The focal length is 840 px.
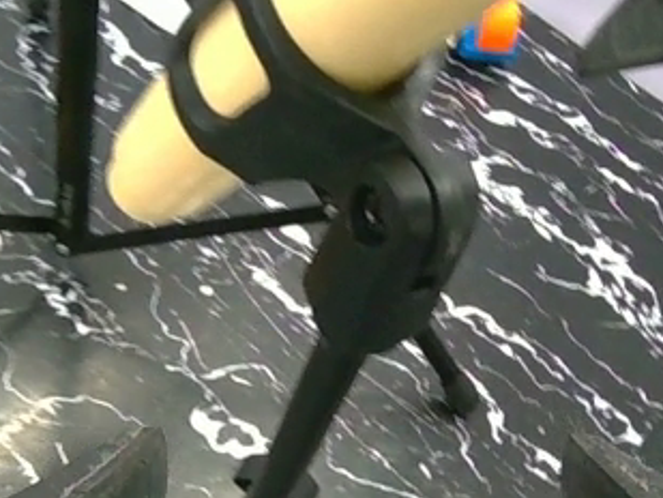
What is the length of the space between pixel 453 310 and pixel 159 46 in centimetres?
29.6

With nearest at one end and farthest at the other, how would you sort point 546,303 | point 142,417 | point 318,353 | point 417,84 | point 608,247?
point 417,84
point 318,353
point 142,417
point 546,303
point 608,247

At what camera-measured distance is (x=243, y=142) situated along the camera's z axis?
16.5 cm

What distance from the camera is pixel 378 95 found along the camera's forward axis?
0.483 ft

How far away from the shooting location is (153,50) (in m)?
0.641

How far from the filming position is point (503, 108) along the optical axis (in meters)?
0.718

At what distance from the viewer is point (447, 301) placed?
0.550 meters

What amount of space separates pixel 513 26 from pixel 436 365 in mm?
376

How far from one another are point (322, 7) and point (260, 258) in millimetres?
400

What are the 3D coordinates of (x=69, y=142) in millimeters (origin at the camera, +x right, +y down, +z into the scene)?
(-124, -50, 415)

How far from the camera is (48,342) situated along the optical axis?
0.451 m

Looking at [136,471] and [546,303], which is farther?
[546,303]

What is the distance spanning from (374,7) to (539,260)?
493 millimetres

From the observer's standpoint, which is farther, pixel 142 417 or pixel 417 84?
pixel 142 417

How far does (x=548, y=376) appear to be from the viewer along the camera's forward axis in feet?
1.737

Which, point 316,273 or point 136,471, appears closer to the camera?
point 136,471

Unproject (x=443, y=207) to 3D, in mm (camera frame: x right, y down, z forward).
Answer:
(19, -7, 142)

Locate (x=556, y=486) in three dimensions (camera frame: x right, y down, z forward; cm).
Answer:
(13.2, 13.8, 47.3)

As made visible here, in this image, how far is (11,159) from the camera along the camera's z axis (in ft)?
1.747

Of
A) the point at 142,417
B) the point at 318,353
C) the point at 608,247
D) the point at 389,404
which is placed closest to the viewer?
the point at 318,353

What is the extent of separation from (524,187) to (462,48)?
0.505 ft

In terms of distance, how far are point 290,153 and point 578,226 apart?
0.520 meters

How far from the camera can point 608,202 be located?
67.2cm
